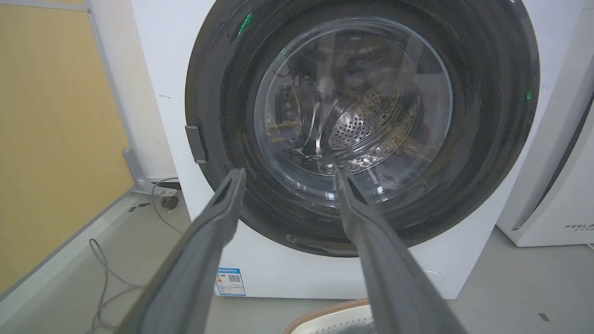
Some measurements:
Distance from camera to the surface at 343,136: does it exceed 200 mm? Yes.
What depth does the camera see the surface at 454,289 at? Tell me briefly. Roughly 521 mm from the viewpoint.
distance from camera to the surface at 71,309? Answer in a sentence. I'd estimate 585 mm.
